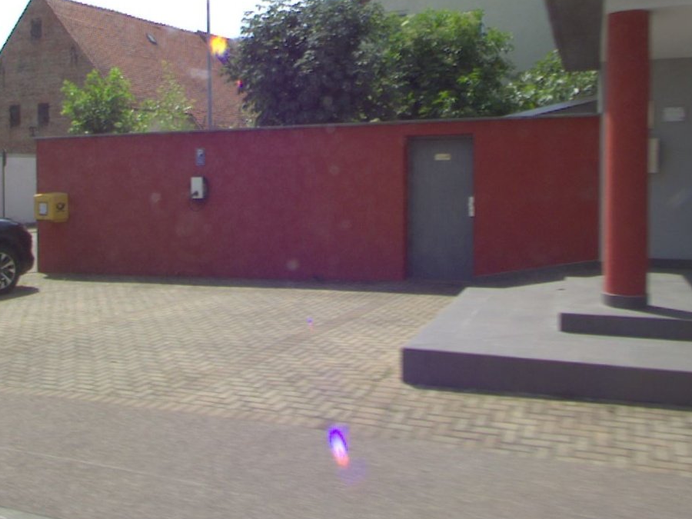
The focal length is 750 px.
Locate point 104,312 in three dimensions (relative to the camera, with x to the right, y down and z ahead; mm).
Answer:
(-2856, 612, 8779)

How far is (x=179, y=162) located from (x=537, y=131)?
218 inches

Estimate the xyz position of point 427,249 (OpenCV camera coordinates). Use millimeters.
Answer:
(1086, -143, 10483)

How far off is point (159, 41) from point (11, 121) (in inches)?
366

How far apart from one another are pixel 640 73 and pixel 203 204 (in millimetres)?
7244

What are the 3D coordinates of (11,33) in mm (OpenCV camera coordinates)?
(-16019, -10372, 34120)

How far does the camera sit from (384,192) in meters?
10.5

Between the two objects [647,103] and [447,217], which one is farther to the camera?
[447,217]

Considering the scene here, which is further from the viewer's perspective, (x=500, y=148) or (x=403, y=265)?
(x=403, y=265)

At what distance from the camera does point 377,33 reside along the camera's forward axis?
1443cm

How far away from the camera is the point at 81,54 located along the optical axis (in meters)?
32.5

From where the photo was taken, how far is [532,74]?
16618mm

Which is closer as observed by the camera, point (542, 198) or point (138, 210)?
point (542, 198)

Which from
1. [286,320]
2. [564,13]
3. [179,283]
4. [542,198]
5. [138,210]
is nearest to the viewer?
[564,13]

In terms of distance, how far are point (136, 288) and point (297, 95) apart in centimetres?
500

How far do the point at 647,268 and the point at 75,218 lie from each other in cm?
977

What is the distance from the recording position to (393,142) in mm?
10310

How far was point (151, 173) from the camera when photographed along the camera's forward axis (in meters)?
12.1

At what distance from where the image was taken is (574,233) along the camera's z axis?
9.48 meters

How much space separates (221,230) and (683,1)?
7.38m

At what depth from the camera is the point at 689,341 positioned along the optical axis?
589 cm

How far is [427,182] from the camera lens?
34.1 ft

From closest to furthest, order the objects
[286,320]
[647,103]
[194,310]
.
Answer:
[647,103] < [286,320] < [194,310]
